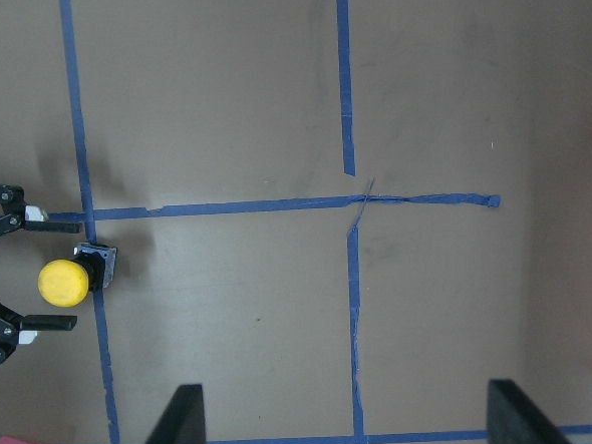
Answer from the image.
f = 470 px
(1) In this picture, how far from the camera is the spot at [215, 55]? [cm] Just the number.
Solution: 41.0
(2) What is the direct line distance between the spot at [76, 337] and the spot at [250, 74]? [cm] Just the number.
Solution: 29.8
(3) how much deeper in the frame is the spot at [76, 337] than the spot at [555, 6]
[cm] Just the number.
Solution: 6.0
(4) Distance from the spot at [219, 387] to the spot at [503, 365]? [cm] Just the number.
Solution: 27.3
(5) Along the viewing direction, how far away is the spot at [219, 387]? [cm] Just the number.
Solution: 45.2
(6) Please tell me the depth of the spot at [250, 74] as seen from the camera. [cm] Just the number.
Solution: 41.1
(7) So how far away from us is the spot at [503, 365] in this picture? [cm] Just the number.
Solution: 43.7
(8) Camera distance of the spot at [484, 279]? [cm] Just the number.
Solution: 42.7
